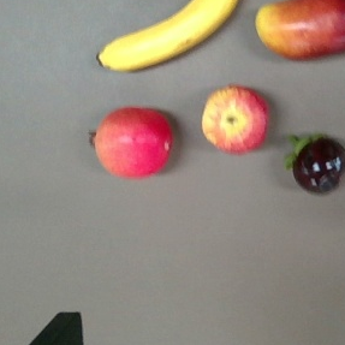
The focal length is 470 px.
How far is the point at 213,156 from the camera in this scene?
1.744 ft

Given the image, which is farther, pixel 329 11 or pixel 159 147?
pixel 159 147

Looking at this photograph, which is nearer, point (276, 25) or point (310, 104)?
point (276, 25)

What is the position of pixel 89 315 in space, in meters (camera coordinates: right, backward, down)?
(-0.101, -0.609, 0.178)

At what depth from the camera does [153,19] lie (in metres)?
0.516

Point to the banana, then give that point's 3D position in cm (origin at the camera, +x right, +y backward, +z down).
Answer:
(198, 16), at (2.7, -46.6, -15.7)

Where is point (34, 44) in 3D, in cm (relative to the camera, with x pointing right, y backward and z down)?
(-15.3, -55.2, -14.5)

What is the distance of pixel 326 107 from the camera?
1.611 feet

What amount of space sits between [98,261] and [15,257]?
0.347 ft

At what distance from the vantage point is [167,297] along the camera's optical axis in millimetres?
580

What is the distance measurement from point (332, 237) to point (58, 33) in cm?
38.7

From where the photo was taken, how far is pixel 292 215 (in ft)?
1.719

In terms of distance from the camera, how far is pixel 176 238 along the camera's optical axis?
562 millimetres

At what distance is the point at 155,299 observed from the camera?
58.4 cm

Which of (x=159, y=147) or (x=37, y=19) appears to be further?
(x=37, y=19)

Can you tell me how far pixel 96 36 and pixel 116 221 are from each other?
214 mm

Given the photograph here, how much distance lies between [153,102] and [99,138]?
8.0 centimetres

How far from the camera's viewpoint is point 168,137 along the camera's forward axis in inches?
19.68
